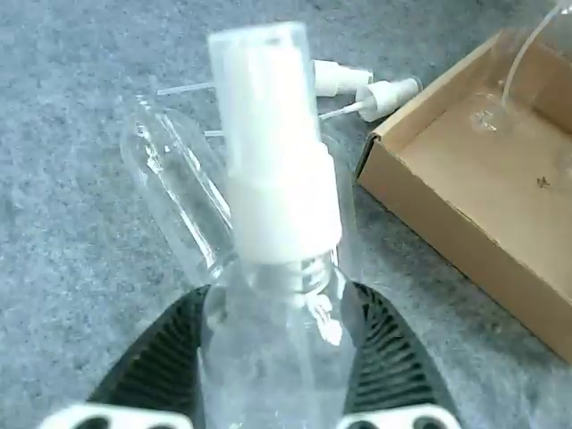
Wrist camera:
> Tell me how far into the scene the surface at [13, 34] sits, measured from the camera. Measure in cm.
26.5 cm
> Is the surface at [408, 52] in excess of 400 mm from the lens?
nope
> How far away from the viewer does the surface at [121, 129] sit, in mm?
237 mm
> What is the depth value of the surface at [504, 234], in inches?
9.2 in
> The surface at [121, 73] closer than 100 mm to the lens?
nope
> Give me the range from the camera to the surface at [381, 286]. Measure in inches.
8.2 in
